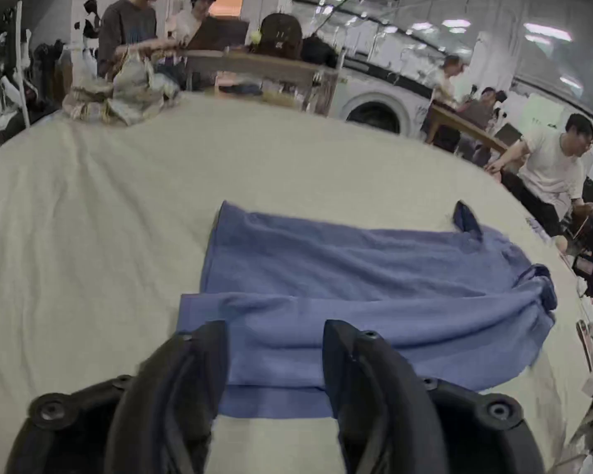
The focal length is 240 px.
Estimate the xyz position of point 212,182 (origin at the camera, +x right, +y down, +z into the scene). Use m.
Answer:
(-0.126, -0.082, 0.332)

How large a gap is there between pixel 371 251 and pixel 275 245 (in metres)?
0.127

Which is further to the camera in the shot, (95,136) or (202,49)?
(202,49)

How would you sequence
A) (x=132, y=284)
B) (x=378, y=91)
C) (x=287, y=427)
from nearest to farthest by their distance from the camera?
1. (x=287, y=427)
2. (x=132, y=284)
3. (x=378, y=91)

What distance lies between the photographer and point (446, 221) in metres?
0.426

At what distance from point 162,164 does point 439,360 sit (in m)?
0.475

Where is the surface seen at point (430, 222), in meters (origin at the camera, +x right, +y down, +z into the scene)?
(0.255, -0.024, 0.405)

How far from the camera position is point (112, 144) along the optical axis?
1.133 ft

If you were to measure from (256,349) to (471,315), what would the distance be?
0.271 metres

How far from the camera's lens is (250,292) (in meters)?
0.220

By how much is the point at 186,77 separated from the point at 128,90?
984 mm

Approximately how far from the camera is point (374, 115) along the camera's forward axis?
1.212 metres

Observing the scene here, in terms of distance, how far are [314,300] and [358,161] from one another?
1.354ft

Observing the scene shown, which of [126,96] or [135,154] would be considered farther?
[126,96]

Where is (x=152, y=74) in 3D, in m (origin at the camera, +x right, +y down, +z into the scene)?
(-0.384, -0.442, 0.455)

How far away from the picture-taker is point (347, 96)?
1111 millimetres

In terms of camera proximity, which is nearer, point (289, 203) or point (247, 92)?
point (289, 203)

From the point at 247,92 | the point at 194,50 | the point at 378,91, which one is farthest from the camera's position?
the point at 247,92

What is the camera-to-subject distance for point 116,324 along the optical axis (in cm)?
15.8

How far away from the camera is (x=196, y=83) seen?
4.120 ft

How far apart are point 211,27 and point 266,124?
85.1 centimetres

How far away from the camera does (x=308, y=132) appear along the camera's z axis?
617 millimetres

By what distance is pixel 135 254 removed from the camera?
0.693ft
